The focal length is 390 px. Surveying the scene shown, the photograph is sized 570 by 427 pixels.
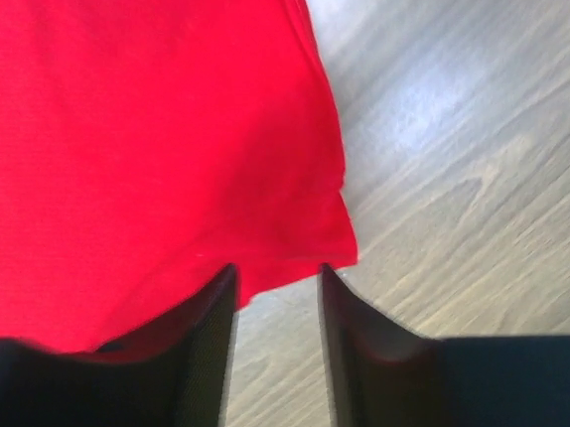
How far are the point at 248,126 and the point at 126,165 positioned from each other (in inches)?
2.41

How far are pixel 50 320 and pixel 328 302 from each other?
0.18 m

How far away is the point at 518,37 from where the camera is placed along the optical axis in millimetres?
165

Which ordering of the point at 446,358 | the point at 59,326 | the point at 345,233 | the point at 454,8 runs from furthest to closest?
1. the point at 59,326
2. the point at 345,233
3. the point at 454,8
4. the point at 446,358

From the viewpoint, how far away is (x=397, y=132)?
18.0cm

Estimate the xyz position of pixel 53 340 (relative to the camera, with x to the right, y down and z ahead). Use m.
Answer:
(-0.132, 0.072, 0.221)

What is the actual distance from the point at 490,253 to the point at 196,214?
0.15 metres

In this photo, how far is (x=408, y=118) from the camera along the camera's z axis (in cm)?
17.8

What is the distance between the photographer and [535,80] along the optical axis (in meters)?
0.17

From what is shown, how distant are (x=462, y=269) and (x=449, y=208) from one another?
0.04 meters

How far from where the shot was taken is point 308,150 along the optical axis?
182 mm

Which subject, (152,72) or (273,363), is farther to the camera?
(273,363)

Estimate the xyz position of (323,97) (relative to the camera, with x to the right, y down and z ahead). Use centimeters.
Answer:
(1.7, -5.1, 17.4)

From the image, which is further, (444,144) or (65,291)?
(65,291)

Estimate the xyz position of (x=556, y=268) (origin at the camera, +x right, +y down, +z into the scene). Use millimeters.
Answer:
(145, 29, 202)

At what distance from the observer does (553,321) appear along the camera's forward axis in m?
0.21

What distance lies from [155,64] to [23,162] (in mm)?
81

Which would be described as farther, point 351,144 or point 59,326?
point 59,326

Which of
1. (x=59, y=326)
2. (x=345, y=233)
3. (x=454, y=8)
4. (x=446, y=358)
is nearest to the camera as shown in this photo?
(x=446, y=358)

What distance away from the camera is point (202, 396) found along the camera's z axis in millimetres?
90

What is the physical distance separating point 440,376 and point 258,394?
0.22 meters

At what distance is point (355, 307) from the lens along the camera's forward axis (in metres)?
0.10

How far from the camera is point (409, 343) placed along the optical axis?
0.07 metres
